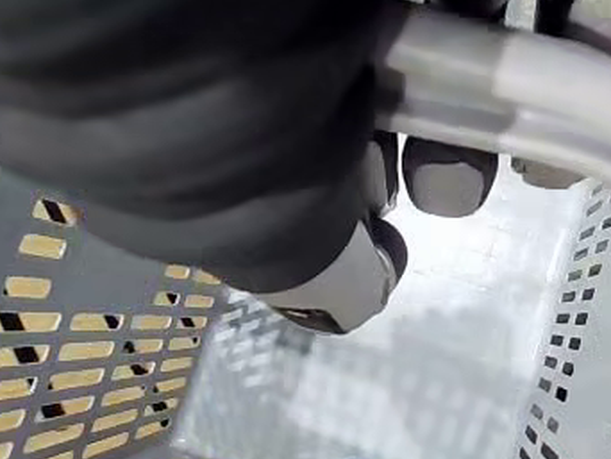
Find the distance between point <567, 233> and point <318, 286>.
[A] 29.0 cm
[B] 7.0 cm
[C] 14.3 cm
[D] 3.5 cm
A
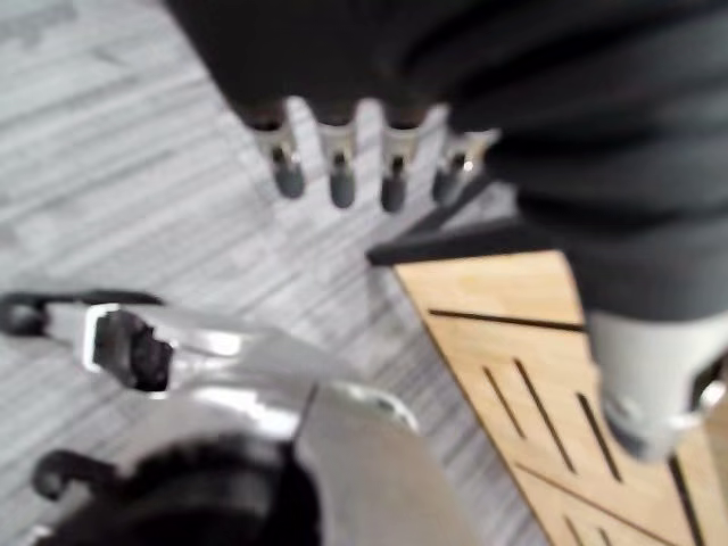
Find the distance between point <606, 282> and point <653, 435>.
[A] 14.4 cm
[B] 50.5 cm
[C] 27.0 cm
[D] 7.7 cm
D
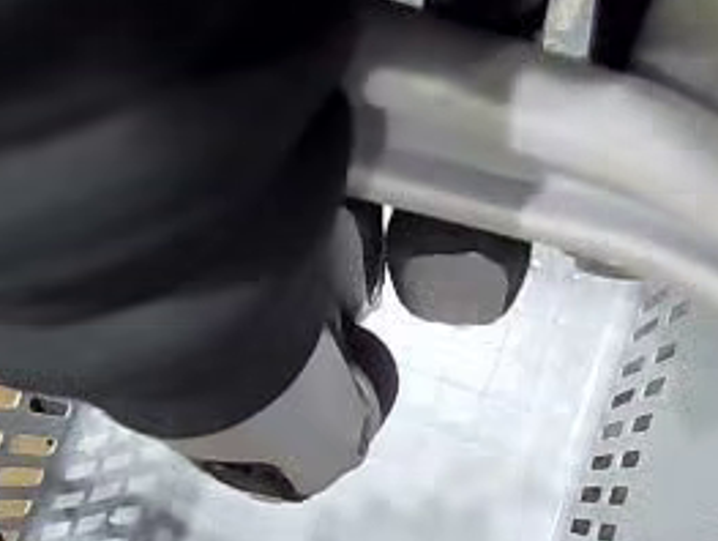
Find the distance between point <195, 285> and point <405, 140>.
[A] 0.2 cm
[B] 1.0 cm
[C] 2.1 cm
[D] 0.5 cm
C
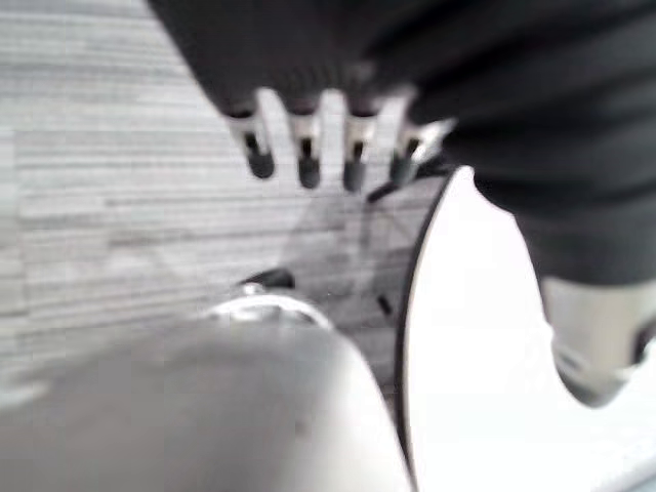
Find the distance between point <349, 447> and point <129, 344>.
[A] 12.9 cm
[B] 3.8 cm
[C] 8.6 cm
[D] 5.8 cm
A
